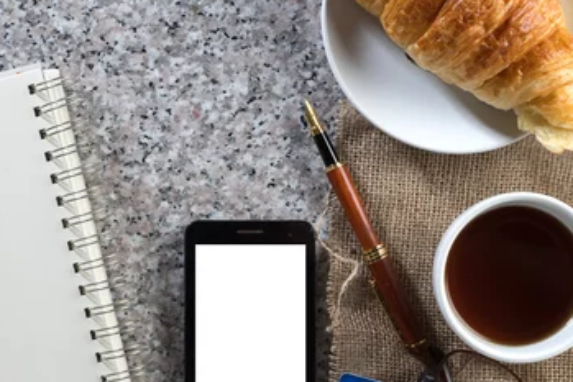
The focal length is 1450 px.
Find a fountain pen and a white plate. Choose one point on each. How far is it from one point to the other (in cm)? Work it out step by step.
Fountain pen: pixel (370, 241), depth ≈ 80.4 cm
White plate: pixel (419, 89), depth ≈ 79.3 cm
Difference in the image plane ≈ 8.8 cm
Depth difference = 80.4 − 79.3 = 1.1 cm
Straight-line distance = √(difference in the image plane² + depth difference²) = √(8.8² + 1.1²) = 8.9 cm
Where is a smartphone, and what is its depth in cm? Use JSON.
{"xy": [250, 353], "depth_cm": 81.9}
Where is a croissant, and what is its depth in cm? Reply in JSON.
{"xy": [457, 4], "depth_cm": 73.9}
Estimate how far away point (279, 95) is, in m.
0.827
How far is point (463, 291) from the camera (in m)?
0.776
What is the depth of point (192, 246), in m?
0.820
